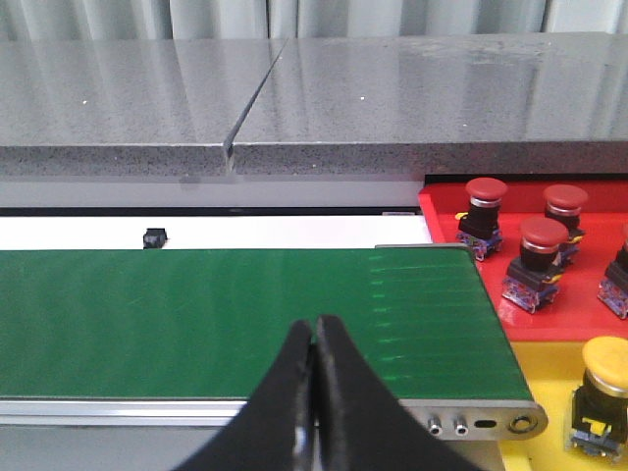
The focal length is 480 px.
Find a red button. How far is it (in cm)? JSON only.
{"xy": [487, 188], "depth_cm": 45.3}
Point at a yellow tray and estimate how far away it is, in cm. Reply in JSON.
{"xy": [552, 367], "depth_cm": 35.3}
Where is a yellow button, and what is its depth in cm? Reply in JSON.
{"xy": [604, 353], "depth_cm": 27.9}
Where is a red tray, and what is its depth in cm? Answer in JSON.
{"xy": [576, 316], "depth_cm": 41.0}
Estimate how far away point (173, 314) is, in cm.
33.1
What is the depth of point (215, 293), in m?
0.349
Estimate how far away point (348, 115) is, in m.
0.596
